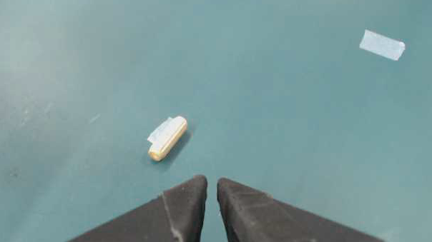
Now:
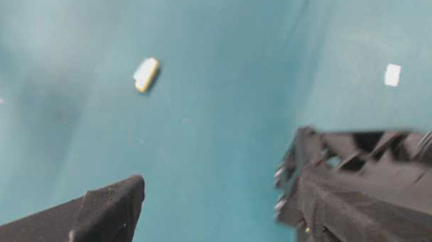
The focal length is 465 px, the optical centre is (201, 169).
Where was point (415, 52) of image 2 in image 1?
out of view
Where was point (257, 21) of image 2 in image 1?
[330, 96]
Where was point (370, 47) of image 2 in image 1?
out of view
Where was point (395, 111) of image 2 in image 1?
out of view
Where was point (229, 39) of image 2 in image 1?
[291, 112]
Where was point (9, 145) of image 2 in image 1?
out of view
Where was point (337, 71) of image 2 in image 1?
out of view
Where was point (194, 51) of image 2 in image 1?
[241, 119]
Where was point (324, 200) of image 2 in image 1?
on the gripper
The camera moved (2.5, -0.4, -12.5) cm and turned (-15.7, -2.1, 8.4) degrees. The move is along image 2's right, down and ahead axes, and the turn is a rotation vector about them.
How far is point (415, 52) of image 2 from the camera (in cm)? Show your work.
Match in image 1: out of view, so can't triangulate
Depth ≈ 35.8 cm
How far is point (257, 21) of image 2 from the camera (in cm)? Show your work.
Match in image 1: (330, 96)
Lens distortion: small
Corrected for the turn = (330, 96) rotated by (15.7, 2.1, -8.4) degrees = (338, -68)
Disparity in y = -68 − 21 = -89 px
Pixels from centre = -68 − 169 = -237 px
Depth = (focal length × move down − pixels from centre × move ahead) / disparity = (465 × (-0.4) − (-237) × (-12.5)) / (-89) = (-186 − 2962.5) / (-89) = -3148.5 / (-89) = 35.4 cm
